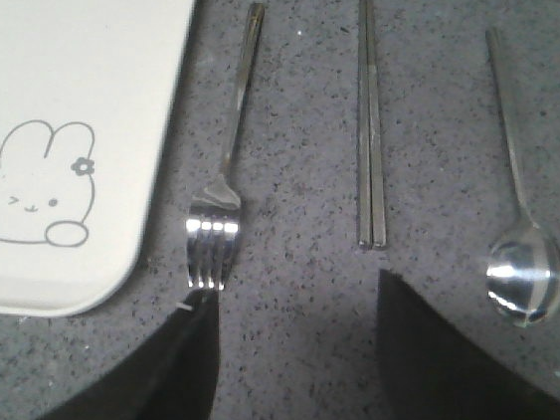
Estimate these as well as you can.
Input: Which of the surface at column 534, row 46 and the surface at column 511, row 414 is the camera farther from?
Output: the surface at column 534, row 46
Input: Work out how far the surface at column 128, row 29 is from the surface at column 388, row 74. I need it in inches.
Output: 6.3in
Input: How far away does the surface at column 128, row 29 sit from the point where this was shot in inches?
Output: 11.7in
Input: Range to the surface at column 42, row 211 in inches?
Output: 9.8in
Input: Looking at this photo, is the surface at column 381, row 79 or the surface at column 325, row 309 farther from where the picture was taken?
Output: the surface at column 381, row 79
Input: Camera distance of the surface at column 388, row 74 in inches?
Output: 11.2in
